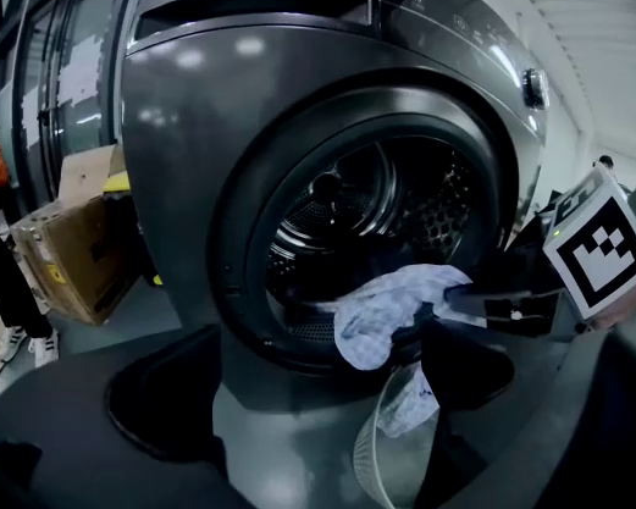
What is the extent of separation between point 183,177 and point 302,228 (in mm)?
572

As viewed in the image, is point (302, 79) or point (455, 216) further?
point (455, 216)

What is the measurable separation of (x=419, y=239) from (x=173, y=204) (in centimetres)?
61.6

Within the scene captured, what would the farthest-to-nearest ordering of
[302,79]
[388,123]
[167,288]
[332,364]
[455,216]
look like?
[455,216]
[332,364]
[167,288]
[388,123]
[302,79]

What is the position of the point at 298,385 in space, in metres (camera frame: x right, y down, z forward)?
(-0.039, 0.267, 0.340)

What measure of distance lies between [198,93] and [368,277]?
1.417ft

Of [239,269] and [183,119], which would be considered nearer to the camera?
[183,119]

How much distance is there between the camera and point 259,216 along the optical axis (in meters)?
0.16

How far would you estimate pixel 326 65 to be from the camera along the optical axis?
0.09 m

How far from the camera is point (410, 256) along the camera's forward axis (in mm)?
461

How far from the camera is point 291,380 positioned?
32.2 cm

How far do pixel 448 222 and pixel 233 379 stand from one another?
0.62m

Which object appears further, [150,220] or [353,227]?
[353,227]

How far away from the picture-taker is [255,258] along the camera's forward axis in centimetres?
18.1

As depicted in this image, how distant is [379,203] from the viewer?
668 mm

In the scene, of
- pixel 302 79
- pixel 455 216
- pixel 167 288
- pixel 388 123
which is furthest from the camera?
pixel 455 216

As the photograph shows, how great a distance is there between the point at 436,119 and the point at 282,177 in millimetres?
158

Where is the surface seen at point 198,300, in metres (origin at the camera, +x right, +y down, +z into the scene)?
(-0.135, 0.055, 0.188)

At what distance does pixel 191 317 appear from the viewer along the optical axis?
0.662 ft

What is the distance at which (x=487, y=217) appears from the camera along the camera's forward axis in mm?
231

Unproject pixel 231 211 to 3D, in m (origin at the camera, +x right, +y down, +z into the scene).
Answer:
(-0.075, -0.036, 0.148)

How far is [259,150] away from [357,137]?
81 millimetres

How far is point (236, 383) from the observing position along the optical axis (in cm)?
31.9
